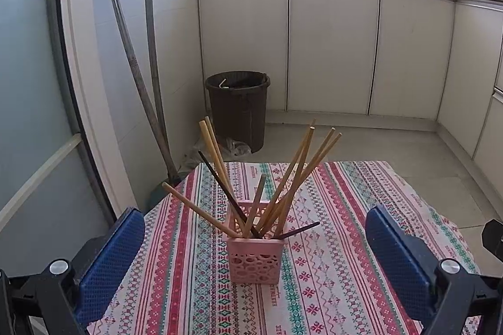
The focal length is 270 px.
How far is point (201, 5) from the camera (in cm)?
111.6
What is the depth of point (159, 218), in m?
0.470
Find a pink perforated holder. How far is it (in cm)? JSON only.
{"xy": [255, 259], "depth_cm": 31.6}
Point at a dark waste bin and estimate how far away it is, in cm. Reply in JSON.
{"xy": [238, 104], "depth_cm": 101.3}
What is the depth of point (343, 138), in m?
1.242
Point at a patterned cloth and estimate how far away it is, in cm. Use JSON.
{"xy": [331, 333], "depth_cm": 27.0}
